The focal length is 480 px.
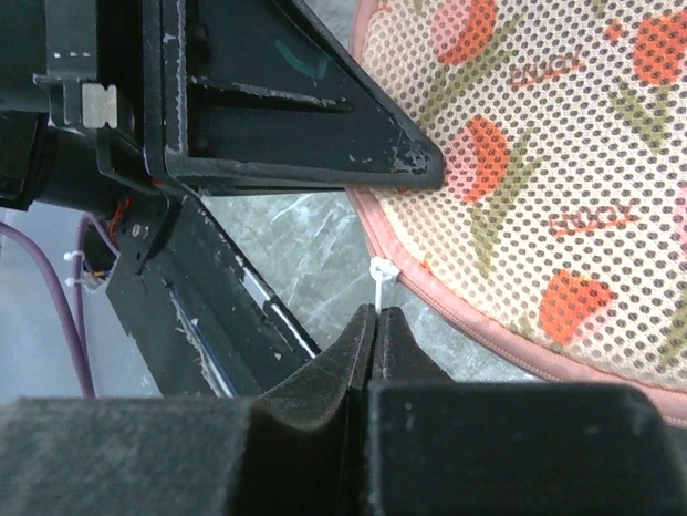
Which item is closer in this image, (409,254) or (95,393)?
(409,254)

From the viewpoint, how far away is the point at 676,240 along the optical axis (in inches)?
4.41

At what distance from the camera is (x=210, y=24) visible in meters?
0.137

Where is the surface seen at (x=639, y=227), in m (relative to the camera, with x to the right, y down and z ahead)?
(0.078, -0.008, 0.118)

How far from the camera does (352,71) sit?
146mm

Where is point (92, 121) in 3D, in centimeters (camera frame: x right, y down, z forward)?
(-5.4, -3.0, 11.0)

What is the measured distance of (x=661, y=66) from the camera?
0.122 metres

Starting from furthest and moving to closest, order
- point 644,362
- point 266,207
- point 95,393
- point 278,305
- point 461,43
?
point 95,393, point 266,207, point 278,305, point 461,43, point 644,362

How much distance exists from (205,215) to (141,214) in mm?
81

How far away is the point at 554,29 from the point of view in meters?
0.142

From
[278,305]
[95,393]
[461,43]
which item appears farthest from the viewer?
[95,393]

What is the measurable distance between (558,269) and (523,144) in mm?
42

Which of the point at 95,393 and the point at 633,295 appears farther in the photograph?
the point at 95,393

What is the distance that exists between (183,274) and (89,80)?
0.872 feet

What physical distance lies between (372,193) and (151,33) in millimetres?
75

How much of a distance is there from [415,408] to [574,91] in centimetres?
13.7

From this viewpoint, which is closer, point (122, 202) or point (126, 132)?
point (126, 132)

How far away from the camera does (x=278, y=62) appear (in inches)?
5.60

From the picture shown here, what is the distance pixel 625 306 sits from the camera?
4.54 inches

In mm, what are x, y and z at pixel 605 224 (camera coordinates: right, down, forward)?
(71, -9, 122)

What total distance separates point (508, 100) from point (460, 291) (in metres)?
0.064

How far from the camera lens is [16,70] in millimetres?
131

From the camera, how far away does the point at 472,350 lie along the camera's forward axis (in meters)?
0.199
